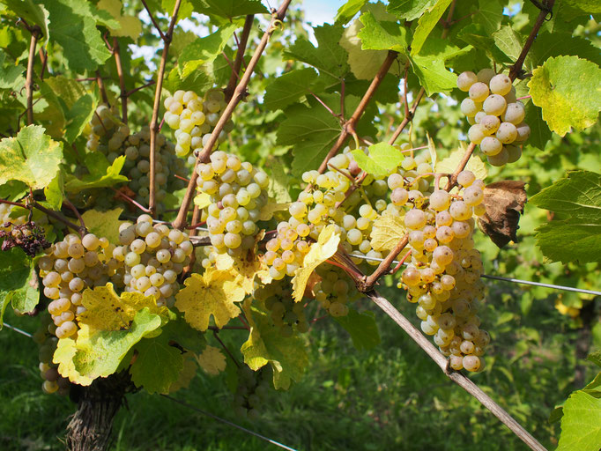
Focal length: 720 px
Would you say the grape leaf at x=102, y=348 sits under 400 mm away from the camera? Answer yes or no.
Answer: No
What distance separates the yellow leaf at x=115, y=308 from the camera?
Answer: 22.8 in
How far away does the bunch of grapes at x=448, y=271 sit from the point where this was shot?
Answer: 20.7 in
